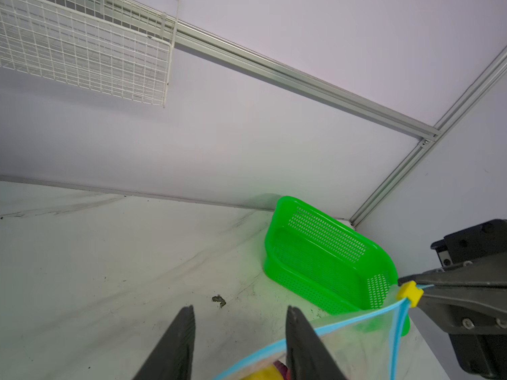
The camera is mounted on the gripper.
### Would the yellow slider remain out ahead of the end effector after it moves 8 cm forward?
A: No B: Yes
A

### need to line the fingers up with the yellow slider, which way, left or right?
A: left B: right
B

